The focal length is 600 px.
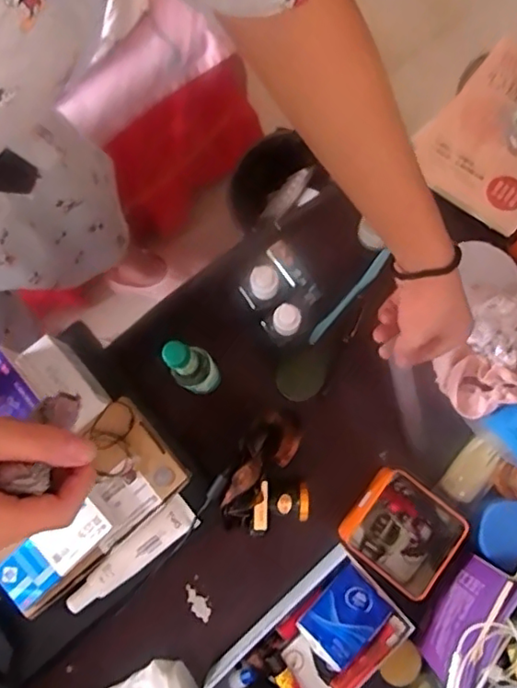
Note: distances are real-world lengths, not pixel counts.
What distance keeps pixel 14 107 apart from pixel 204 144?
3.376 ft

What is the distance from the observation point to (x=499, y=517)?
58.7 centimetres

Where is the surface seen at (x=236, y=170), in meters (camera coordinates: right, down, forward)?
(-0.047, -0.376, 1.292)

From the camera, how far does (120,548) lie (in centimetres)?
59.9

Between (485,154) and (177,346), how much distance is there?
445 millimetres

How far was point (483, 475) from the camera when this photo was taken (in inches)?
24.43

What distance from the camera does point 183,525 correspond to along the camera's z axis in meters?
0.611

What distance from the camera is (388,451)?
0.655 meters

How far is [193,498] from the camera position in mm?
619

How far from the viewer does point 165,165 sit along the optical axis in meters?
1.199

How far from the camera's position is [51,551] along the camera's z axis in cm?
57.4

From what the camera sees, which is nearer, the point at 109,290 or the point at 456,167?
the point at 456,167

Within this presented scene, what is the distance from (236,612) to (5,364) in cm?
33.5

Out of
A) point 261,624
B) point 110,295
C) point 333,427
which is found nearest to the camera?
point 261,624

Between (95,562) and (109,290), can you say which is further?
(109,290)

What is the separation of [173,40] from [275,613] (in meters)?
0.913

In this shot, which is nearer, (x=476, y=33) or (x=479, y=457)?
(x=479, y=457)

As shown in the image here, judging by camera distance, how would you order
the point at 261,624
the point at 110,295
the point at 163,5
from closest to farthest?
the point at 261,624
the point at 163,5
the point at 110,295

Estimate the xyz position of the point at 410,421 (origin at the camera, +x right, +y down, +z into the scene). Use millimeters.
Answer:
(166, 85, 655)

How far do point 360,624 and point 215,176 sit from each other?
0.999 metres

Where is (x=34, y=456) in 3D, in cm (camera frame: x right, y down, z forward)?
(-11.8, 5.9, 32.2)

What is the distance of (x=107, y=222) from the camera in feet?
2.529

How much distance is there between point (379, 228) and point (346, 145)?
7.1cm
